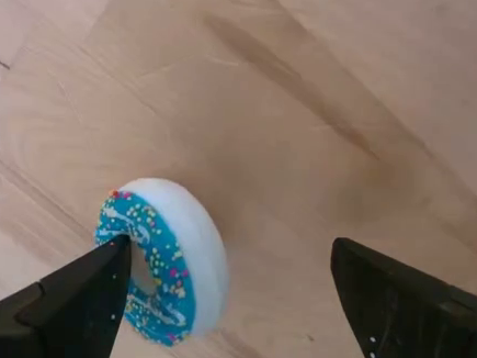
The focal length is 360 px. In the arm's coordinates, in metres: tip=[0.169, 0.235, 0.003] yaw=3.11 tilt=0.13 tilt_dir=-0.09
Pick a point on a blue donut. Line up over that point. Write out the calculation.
Blue donut: at (162, 263)
Where the gripper would land: (240, 229)
Error right in the picture ≈ -0.021 m
Error up in the picture ≈ -0.001 m
Picture right, in the arm's axes = (cos(yaw), sin(yaw)) = (cos(3.11), sin(3.11)) = (-1.000, 0.032)
Picture up, in the arm's axes = (-sin(yaw), cos(yaw)) = (-0.032, -1.000)
Move = error right · picture right + error up · picture up = -0.021 · (-1.000, 0.032) + (-0.001) · (-0.032, -1.000) = (0.021, 0.000) m
New position = tip + move = (0.169, 0.235) + (0.021, 0.000) = (0.190, 0.235) m
Length of the move = √(0.021² + 0.000²) = 0.021 m
Lined up already (within 0.02 m)? 0.021 ≥ 0.02, so no
